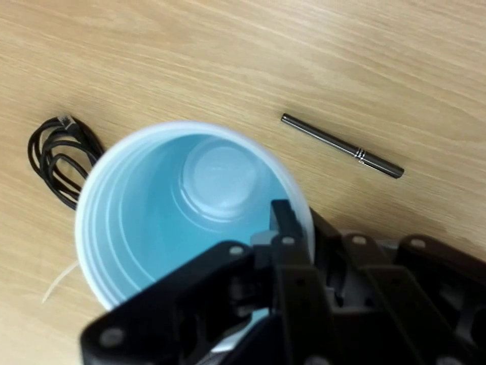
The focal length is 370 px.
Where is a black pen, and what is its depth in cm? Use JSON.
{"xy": [342, 145], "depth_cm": 38.3}
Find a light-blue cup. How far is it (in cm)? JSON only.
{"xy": [140, 213], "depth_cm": 20.7}
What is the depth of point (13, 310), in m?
0.570
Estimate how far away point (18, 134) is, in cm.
47.1
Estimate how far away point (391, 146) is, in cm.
38.0
